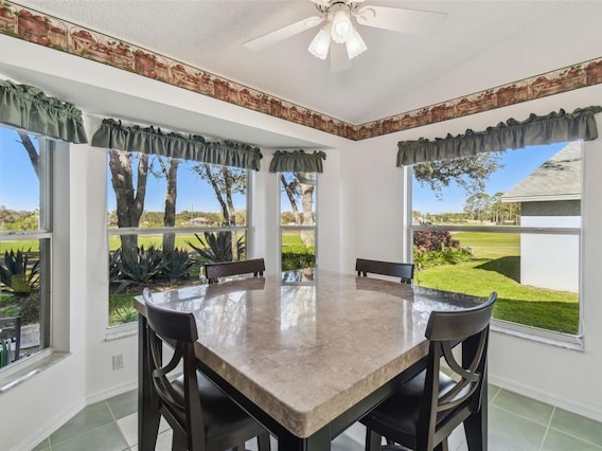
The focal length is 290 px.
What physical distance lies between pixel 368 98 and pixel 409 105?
1.41 ft

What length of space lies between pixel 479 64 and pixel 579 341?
2.34 meters

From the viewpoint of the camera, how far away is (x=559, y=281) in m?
2.20

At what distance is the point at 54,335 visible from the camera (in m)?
2.06

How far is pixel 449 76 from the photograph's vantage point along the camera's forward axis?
8.58ft

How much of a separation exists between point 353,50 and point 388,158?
1771 mm

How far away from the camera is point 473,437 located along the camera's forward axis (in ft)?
4.10

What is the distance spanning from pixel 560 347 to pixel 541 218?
98 cm

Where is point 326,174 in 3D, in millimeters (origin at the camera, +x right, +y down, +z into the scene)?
(304, -592, 3275)

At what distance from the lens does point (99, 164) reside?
225 centimetres

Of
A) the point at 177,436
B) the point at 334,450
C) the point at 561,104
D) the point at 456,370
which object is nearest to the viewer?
the point at 456,370

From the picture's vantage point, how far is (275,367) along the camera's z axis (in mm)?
800

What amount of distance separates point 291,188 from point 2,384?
2678 mm

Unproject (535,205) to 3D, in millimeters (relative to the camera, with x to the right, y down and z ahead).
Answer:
(1919, -161, 2283)

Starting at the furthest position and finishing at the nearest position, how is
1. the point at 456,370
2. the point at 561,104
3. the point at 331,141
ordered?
the point at 331,141, the point at 561,104, the point at 456,370

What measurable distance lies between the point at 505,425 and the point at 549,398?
0.53 m

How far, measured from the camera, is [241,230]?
3.19 m

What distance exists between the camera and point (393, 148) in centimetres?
307

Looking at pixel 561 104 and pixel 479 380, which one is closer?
pixel 479 380

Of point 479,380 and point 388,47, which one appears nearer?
point 479,380

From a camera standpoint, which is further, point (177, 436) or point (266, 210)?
point (266, 210)

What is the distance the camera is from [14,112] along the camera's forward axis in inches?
62.6

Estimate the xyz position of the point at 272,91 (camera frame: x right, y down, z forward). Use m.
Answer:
(-0.25, -1.21, 2.57)
